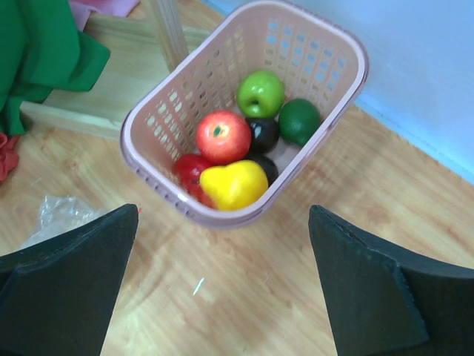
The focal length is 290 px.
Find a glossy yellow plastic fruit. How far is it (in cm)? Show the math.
Pixel: (234, 185)
Edges: (205, 192), (267, 178)
Apparent size = √((267 - 205)² + (192 - 178)²) = 64 px
Physical size ≈ 8.3 cm
Distance from the camera = focal length · physical size / apparent size = 290 · 8.3 / 64 = 37.6 cm
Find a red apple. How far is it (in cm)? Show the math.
Pixel: (224, 133)
Edges: (197, 145), (249, 128)
Apparent size = √((249 - 197)² + (145 - 128)²) = 55 px
Physical size ≈ 7.6 cm
Distance from the camera = focal length · physical size / apparent size = 290 · 7.6 / 55 = 40.1 cm
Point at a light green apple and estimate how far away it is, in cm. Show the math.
Pixel: (261, 92)
Edges: (236, 94), (284, 94)
Apparent size = 284 - 236 = 48 px
Physical size ≈ 7.7 cm
Distance from the camera = focal length · physical size / apparent size = 290 · 7.7 / 48 = 46.5 cm
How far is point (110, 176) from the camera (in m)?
0.51
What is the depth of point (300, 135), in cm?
44.3
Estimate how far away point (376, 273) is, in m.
0.08
